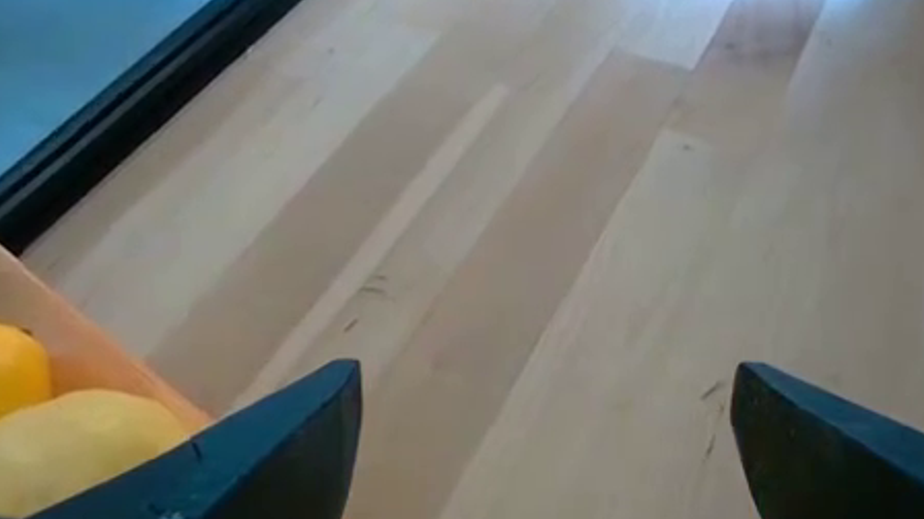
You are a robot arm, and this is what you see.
Query: Which way must you shift to be aligned with the lemon seen at (x=75, y=441): left or right?
Result: Left
Query: Along the gripper's pointing direction, would the lemon seen at (x=75, y=441) lie beyond a 4.1 centimetres advance? Answer yes or no.
Result: Yes
